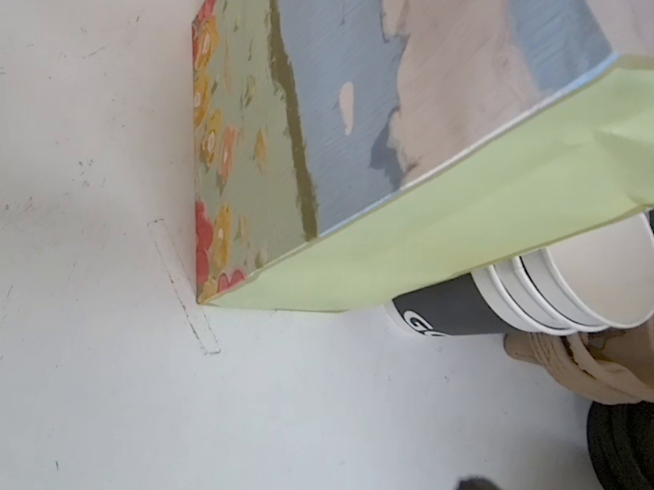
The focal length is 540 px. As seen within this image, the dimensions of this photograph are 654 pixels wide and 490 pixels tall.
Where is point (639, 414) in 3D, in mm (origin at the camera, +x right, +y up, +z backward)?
(219, -114, -486)

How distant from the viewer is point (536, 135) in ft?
0.56

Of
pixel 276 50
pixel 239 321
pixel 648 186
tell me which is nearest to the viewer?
pixel 648 186

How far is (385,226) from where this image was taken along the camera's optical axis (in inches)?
8.81

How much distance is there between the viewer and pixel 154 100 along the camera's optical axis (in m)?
0.36

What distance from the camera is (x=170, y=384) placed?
1.045ft

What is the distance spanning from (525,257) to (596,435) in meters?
0.23

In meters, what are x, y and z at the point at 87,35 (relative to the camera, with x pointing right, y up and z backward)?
(-0.166, 0.138, -0.344)

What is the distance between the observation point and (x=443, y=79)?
0.17 meters

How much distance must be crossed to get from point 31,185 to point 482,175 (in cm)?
25.0

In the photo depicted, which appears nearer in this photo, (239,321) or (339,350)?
(239,321)

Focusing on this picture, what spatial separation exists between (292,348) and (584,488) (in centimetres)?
25.8

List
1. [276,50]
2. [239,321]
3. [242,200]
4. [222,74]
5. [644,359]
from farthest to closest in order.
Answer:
[644,359]
[239,321]
[222,74]
[242,200]
[276,50]

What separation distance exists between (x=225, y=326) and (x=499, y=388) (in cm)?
22.7

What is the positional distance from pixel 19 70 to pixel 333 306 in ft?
0.83

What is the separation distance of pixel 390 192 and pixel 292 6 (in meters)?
0.12

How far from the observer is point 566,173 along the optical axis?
0.21 metres

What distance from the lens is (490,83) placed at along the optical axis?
15.9cm

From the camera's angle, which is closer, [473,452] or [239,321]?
[239,321]

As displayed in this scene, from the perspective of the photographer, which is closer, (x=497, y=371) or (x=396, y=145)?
(x=396, y=145)

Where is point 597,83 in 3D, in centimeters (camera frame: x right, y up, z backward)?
(5.9, 3.6, -14.3)

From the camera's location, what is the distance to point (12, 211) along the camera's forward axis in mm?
288

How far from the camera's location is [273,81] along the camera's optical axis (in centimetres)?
27.1
